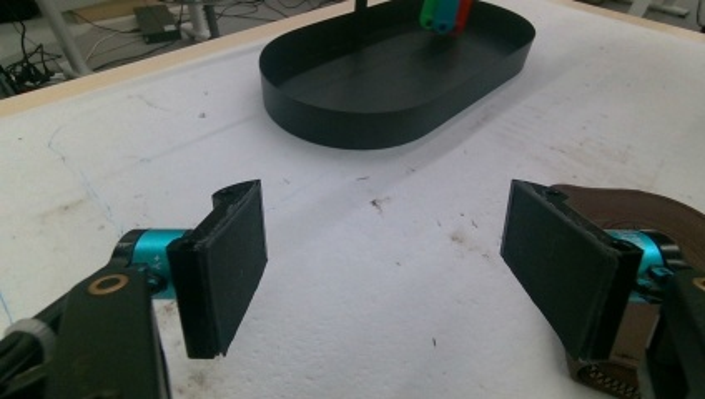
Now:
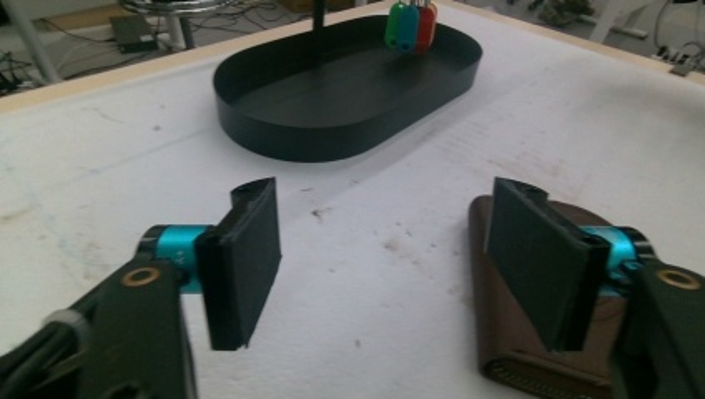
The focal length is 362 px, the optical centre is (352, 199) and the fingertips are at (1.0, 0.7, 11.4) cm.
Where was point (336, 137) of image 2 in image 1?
[387, 122]
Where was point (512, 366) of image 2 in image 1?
[613, 372]
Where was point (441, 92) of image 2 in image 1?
[492, 75]
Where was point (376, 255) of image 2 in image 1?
[443, 247]
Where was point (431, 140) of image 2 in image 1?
[487, 125]
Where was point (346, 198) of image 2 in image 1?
[405, 187]
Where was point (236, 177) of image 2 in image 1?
[288, 165]
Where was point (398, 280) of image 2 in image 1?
[469, 274]
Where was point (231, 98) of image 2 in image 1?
[279, 82]
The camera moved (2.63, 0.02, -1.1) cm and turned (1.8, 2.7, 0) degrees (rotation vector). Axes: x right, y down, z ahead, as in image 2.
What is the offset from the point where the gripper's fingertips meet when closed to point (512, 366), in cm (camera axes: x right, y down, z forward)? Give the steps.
In image 1: (613, 372)
Lens distortion: small
Corrected for the turn = (613, 372) rotated by (-1.8, -2.7, 0) degrees = (592, 380)
Shift in x = 592 − 512 = 80 px
Pixels from centre = 592 − 352 = 240 px
Depth = (focal length × move right − pixels from centre × move ahead) / shift = (362 × 2.63 − 240 × (-1.1)) / 80 = (952.06 − (-264)) / 80 = 1216.06 / 80 = 15.2 cm
Right of the camera = (x − centre x) × depth / focal length = (512 − 352) × 15.2 / 362 = 6.7 cm
Down from the camera = (y − centre y) × depth / focal length = (366 − 199) × 15.2 / 362 = 7.0 cm
From the fingertips = (right, down, depth) − fingertips = (6.7, 7.0, 15.2) − (1.0, 0.7, 11.4) = (5.7, 6.3, 3.8) cm
Between the fingers? no
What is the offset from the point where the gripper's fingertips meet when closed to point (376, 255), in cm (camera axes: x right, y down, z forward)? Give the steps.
In image 1: (443, 247)
Lens distortion: small
Corrected for the turn = (443, 247) rotated by (-1.8, -2.7, 0) degrees = (425, 258)
Shift in x = 425 − 376 = 49 px
Pixels from centre = 425 − 352 = 73 px
Depth = (focal length × move right − pixels from centre × move ahead) / shift = (362 × 2.63 − 73 × (-1.1)) / 49 = (952.06 − (-80.3)) / 49 = 1032.36 / 49 = 21.1 cm
Right of the camera = (x − centre x) × depth / focal length = (376 − 352) × 21.1 / 362 = 1.4 cm
Down from the camera = (y − centre y) × depth / focal length = (255 − 199) × 21.1 / 362 = 3.3 cm
From the fingertips = (right, down, depth) − fingertips = (1.4, 3.3, 21.1) − (1.0, 0.7, 11.4) = (0.4, 2.6, 9.7) cm
Between the fingers? no
